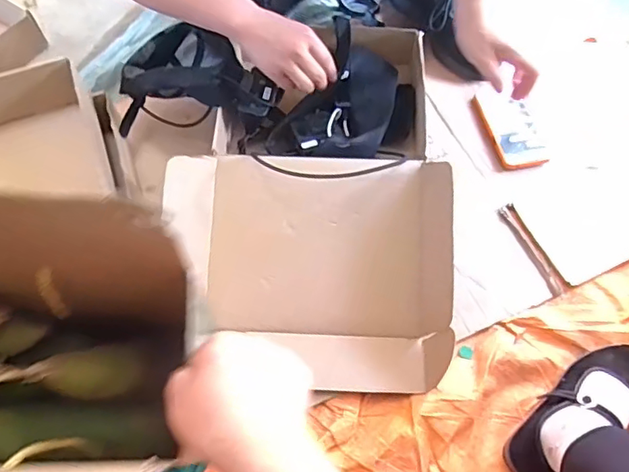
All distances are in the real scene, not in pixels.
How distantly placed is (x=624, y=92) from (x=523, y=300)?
0.497 m

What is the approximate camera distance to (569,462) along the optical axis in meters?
0.543

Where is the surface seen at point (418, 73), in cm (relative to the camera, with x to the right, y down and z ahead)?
(17.3, -27.3, 90.1)

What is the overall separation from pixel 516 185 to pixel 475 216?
0.301 feet

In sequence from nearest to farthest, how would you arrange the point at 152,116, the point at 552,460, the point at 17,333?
the point at 17,333 < the point at 552,460 < the point at 152,116

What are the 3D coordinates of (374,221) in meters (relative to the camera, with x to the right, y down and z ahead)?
(0.087, -0.021, 0.786)

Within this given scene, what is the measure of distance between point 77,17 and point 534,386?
3.715ft

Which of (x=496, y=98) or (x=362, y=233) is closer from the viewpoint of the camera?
(x=362, y=233)

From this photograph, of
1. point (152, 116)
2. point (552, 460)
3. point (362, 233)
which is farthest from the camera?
point (152, 116)

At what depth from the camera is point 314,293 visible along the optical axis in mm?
800

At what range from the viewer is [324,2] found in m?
1.073

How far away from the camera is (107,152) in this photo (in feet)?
2.739

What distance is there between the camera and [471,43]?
2.593 feet

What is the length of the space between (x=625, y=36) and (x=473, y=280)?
2.056 feet

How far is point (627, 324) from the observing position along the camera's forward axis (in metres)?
0.783

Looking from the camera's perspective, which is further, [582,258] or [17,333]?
[582,258]

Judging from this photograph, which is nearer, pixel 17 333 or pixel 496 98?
pixel 17 333

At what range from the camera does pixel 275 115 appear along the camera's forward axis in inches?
36.39

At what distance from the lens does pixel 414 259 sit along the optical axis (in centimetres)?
77.3

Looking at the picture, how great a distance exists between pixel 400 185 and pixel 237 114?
1.022 ft

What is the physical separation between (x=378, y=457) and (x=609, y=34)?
910 millimetres

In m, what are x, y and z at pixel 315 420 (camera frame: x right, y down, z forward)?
(0.001, 0.247, 0.722)

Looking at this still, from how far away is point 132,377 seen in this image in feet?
1.618
